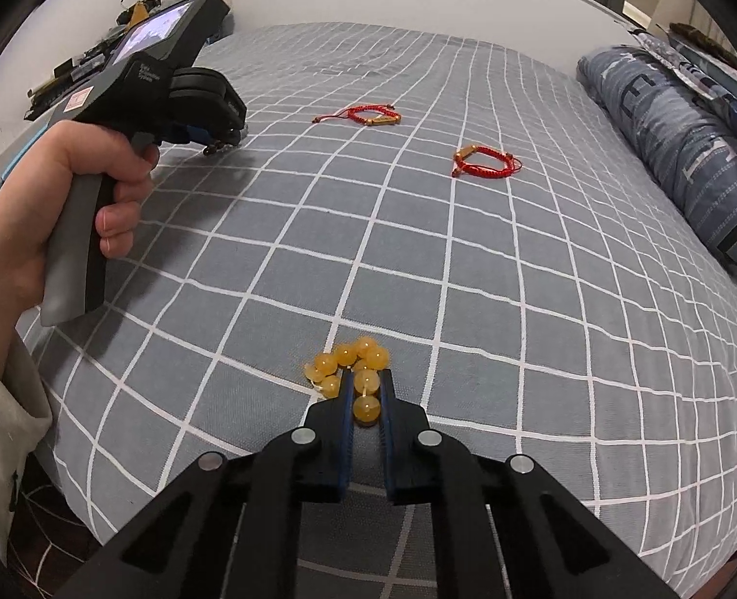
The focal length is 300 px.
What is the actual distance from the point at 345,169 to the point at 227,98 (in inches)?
4.23

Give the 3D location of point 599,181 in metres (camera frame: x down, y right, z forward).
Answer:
(-0.160, 0.306, 0.287)

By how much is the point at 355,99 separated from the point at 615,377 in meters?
0.428

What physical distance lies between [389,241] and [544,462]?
0.149 metres

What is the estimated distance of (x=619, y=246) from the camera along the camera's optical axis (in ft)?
0.664

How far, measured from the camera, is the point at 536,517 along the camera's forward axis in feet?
0.134

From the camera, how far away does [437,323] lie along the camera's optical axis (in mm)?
147

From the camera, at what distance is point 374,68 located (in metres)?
0.501

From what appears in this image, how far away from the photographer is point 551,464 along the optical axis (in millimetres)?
107

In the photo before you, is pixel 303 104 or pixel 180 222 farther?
pixel 303 104

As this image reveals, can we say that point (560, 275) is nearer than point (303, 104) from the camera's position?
Yes

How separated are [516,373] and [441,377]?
1.64 inches

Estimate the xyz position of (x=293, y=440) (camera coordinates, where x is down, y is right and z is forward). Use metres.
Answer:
(0.036, -0.019, 0.068)

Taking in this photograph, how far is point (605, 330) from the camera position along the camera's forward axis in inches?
5.98

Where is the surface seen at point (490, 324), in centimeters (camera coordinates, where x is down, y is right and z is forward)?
(1.3, 6.5, 14.9)

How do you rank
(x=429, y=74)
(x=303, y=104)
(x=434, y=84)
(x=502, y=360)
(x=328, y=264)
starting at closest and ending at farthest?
1. (x=502, y=360)
2. (x=328, y=264)
3. (x=303, y=104)
4. (x=434, y=84)
5. (x=429, y=74)

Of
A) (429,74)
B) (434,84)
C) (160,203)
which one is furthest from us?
(429,74)

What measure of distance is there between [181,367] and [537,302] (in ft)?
0.651

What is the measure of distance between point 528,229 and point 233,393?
0.217m

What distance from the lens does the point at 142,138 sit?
11.8cm

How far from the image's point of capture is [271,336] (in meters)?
0.137

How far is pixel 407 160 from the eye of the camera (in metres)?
0.234

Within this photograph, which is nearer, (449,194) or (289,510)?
(289,510)
